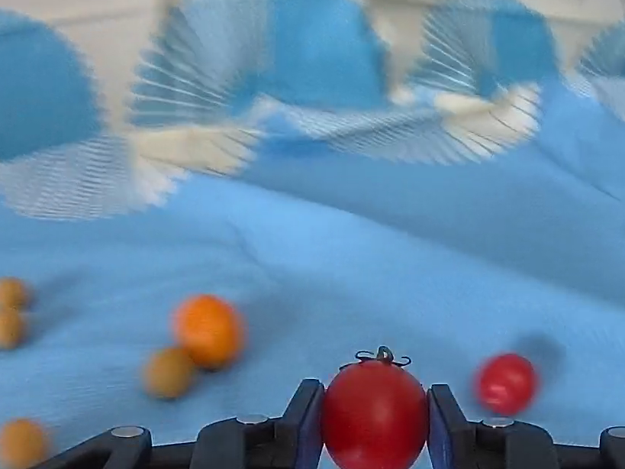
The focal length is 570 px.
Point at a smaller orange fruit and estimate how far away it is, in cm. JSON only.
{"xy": [20, 444], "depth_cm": 21.6}
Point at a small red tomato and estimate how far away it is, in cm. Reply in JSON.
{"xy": [507, 379], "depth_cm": 26.4}
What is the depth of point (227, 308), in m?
0.297
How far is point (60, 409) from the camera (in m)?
0.255
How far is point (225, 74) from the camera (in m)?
0.522
